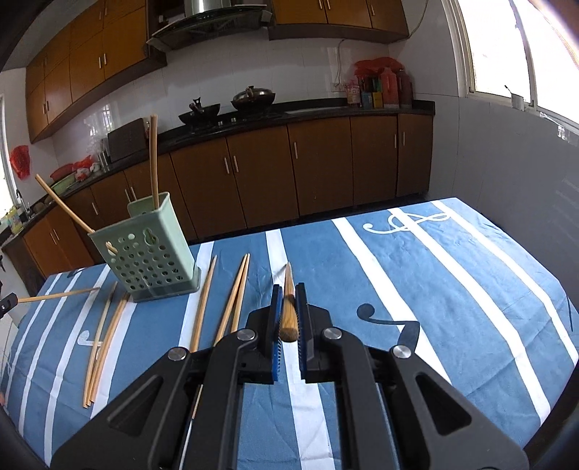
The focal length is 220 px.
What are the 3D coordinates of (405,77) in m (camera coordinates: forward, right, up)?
(1.319, 0.960, 1.297)

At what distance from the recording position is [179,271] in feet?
0.959

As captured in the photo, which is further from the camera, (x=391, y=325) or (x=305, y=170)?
(x=305, y=170)

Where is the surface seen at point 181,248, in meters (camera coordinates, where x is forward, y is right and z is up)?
(0.290, -0.152, -0.019)

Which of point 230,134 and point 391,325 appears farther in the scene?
point 230,134

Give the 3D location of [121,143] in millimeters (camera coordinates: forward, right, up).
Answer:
(1469, -1519, 823)

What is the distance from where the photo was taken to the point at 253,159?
1.341m

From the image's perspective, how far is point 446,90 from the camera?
1.065 m

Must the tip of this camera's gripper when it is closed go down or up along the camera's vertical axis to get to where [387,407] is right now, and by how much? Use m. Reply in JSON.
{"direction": "down", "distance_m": 0.023}

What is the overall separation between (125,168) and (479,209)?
2453 millimetres

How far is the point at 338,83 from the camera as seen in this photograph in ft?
5.316

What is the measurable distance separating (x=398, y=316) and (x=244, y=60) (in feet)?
6.585

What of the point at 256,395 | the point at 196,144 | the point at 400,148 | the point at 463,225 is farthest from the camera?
the point at 400,148

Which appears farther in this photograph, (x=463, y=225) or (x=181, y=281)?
(x=463, y=225)

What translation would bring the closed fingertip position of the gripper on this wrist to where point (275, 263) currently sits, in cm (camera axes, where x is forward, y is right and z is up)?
(22.5, -2.2, -0.8)

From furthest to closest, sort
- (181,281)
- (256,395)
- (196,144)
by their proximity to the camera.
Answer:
(196,144) → (181,281) → (256,395)

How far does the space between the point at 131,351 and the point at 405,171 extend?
1858 millimetres

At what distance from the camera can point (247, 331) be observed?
80 millimetres

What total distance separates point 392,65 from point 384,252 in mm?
1922

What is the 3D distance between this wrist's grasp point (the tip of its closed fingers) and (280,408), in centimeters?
13.5

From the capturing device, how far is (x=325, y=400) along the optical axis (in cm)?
16.8

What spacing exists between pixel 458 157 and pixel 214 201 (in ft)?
5.845

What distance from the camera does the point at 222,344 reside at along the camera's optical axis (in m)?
0.072

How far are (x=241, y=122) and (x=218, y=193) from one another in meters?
0.507

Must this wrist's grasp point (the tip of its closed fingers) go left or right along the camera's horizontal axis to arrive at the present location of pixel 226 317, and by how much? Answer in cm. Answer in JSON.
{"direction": "left", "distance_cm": 8.1}

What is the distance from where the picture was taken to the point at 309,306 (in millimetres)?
101

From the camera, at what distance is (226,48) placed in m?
1.319
